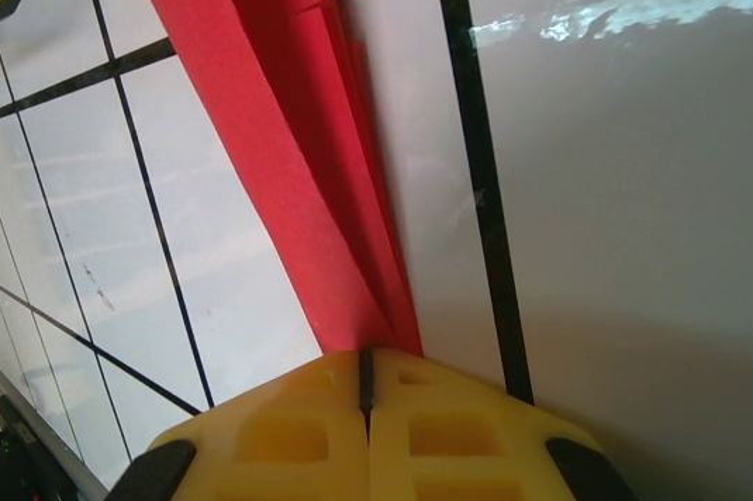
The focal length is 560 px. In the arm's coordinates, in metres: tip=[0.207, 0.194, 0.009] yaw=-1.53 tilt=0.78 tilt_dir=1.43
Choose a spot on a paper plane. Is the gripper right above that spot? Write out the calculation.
Paper plane: pixel (266, 100)
Where the gripper would land: (379, 374)
Error right in the picture ≈ -0.013 m
Error up in the picture ≈ 0.047 m
Picture right, in the arm's axes = (cos(yaw), sin(yaw)) = (cos(-1.53), sin(-1.53)) = (0.041, -0.999)
Picture up, in the arm's axes = (-sin(yaw), cos(yaw)) = (0.999, 0.041)
Move = error right * picture right + error up * picture up = -0.013 * (0.041, -0.999) + 0.047 * (0.999, 0.041) = (0.046, 0.015) m
Target = tip + move = (0.207, 0.194) + (0.046, 0.015) = (0.253, 0.209) m
Length of the move = sqrt(0.046^2 + 0.015^2) = 0.048 m
Lined up (within 0.02 m)? 0.048 >= 0.02, so no
